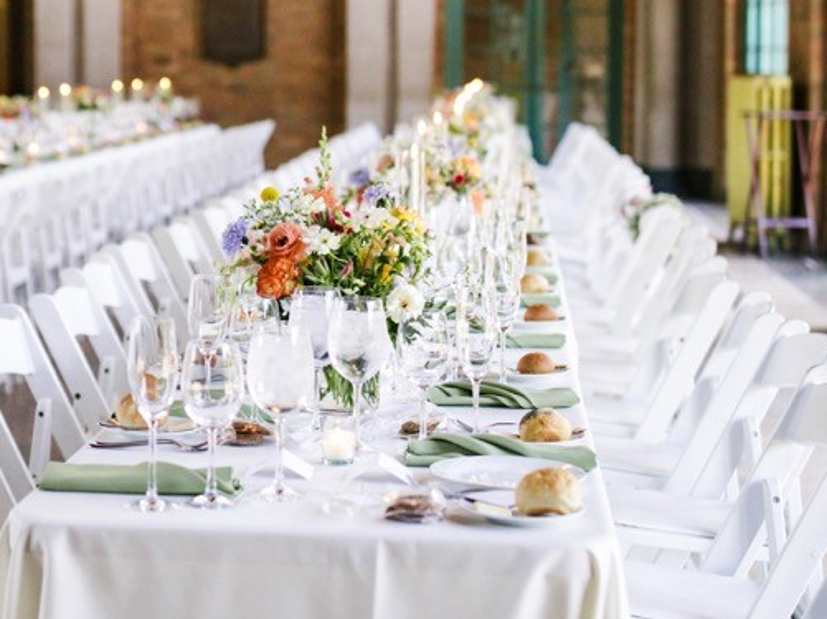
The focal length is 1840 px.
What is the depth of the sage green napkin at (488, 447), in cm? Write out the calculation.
Opposite edges: (404, 448), (594, 452)
Physical size ~ 33.0 cm
Apparent size = sqrt((594 - 404)**2 + (452 - 448)**2) = 190 px
Distance = focal length * physical size / apparent size = 1840 * 33.0 / 190 = 319.6 cm
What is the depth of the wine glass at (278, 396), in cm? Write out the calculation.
Opposite edges: (278, 323), (278, 499)
Physical size ~ 27.8 cm
Apparent size = 499 - 323 = 176 px
Distance = focal length * physical size / apparent size = 1840 * 27.8 / 176 = 290.6 cm
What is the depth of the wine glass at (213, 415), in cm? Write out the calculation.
Opposite edges: (211, 328), (211, 507)
Physical size ~ 28.2 cm
Apparent size = 507 - 328 = 179 px
Distance = focal length * physical size / apparent size = 1840 * 28.2 / 179 = 289.9 cm
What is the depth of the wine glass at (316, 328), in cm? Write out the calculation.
Opposite edges: (320, 289), (319, 429)
Physical size ~ 27.2 cm
Apparent size = sqrt((320 - 319)**2 + (429 - 289)**2) = 140 px
Distance = focal length * physical size / apparent size = 1840 * 27.2 / 140 = 357.5 cm
